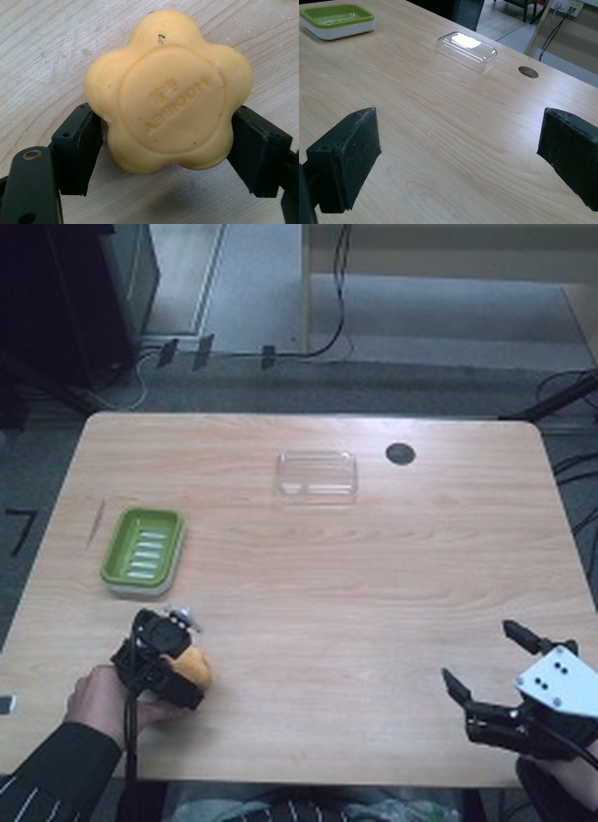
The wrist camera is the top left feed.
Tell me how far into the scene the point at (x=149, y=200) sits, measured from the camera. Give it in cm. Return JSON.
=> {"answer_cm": 11}
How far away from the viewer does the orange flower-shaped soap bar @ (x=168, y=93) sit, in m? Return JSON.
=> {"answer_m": 0.06}
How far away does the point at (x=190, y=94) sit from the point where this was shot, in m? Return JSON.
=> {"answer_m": 0.06}
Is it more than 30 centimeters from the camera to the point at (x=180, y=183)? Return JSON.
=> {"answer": false}
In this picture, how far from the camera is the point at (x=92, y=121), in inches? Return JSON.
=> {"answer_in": 3}
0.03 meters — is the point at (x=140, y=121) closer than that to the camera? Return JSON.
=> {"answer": false}
